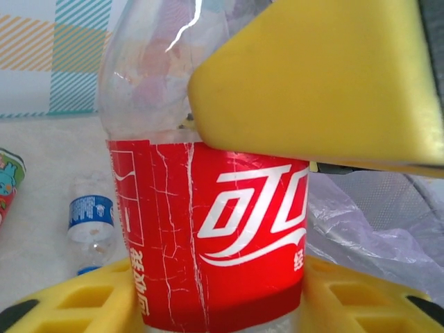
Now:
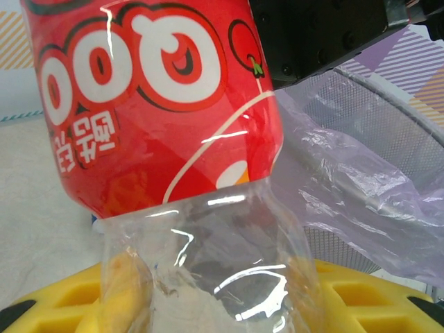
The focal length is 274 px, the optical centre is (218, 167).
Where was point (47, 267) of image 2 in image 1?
[13, 270]
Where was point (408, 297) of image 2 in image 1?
on the gripper
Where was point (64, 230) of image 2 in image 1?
[38, 234]
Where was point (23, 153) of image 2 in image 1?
[13, 152]
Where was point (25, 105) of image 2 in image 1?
[25, 105]
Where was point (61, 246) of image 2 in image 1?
[32, 250]
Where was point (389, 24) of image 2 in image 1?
moved
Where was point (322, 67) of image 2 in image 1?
moved
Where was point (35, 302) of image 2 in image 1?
on the gripper
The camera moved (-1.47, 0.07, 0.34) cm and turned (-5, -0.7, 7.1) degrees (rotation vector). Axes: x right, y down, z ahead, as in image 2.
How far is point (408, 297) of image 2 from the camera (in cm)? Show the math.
Match in image 1: it moves with the camera, so can't triangulate
Depth ≈ 6.2 cm
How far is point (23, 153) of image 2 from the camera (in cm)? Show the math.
Match in image 1: (13, 152)
Lens distortion: small
With the camera's turn undone = (13, 152) rotated by (5, 0.7, -7.1) degrees = (16, 153)
Parallax in x = 16 - 23 = -7 px, too small to triangulate
Depth ≈ 42.5 cm
